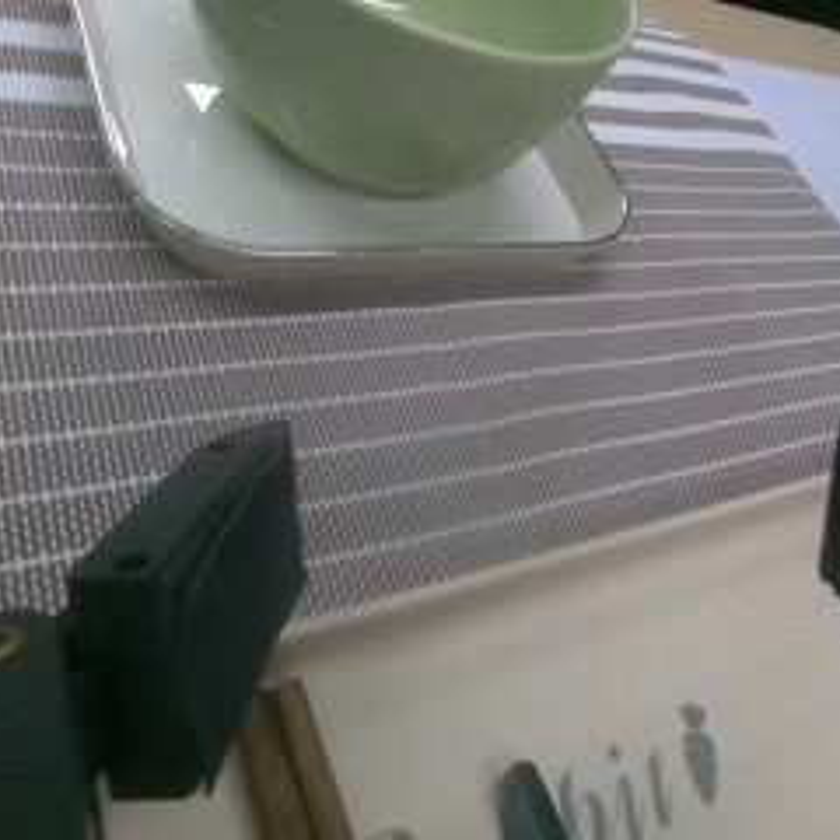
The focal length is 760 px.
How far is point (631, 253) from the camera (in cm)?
26.3
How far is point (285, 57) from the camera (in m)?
0.171
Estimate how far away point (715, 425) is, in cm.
23.0
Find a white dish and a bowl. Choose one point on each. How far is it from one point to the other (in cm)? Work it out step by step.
White dish: pixel (250, 218), depth ≈ 20.0 cm
Bowl: pixel (404, 92), depth ≈ 16.9 cm
Difference in the image plane ≈ 4.8 cm
Depth difference = 20.0 − 16.9 = 3.1 cm
Total distance = √(difference in the image plane² + depth difference²) = √(4.8² + 3.1²) = 5.7 cm
